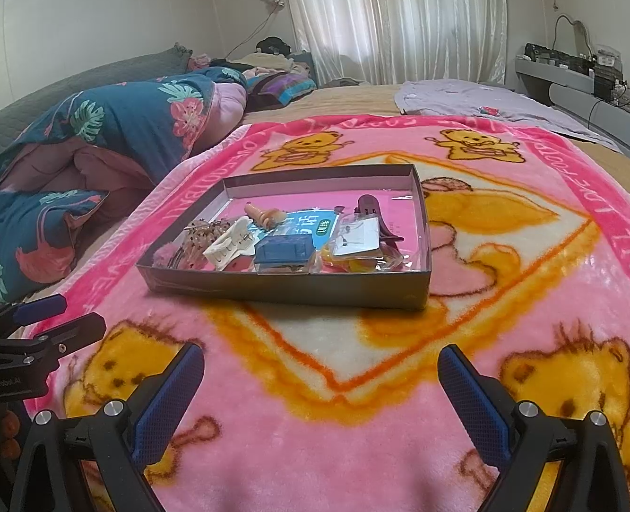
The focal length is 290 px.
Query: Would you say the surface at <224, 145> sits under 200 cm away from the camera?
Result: Yes
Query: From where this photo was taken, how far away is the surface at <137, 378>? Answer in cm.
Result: 20.5
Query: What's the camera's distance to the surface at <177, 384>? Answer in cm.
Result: 8.3
